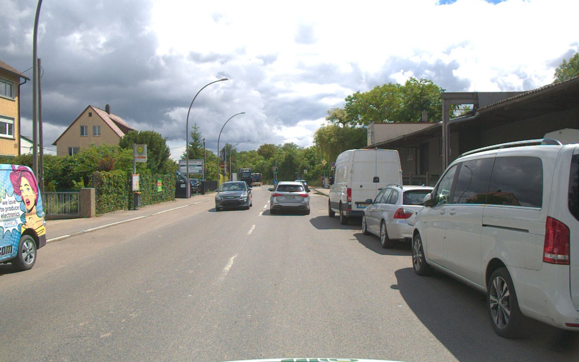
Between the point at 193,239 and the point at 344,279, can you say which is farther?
the point at 193,239

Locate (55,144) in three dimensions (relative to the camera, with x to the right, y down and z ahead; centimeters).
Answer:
(-3228, -425, 6570)

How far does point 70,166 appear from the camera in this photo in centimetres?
2802

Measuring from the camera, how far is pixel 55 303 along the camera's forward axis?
6.16 metres

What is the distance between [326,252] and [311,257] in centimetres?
85

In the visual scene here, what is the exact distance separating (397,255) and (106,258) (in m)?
5.87

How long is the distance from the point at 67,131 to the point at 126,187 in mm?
46493

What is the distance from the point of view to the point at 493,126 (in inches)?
1177

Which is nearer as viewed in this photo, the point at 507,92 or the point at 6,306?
the point at 6,306

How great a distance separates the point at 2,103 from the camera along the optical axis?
1384 inches

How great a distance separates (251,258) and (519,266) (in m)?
5.73

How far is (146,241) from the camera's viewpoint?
12.5m

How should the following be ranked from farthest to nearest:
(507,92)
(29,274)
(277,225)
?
(507,92) → (277,225) → (29,274)

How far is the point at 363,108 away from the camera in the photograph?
7409cm

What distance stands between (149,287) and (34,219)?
3.52 m

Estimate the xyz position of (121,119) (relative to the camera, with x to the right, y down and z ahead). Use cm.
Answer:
(-2756, -902, 7790)

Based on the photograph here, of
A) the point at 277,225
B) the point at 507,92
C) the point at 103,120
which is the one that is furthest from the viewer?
the point at 103,120

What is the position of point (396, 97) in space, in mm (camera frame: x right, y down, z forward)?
(15579, -11703, 74453)

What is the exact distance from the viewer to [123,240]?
1283 centimetres

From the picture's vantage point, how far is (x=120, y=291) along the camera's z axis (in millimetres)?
6623

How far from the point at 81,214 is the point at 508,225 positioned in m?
19.9

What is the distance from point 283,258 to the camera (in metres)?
9.56

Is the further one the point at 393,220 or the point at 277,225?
the point at 277,225
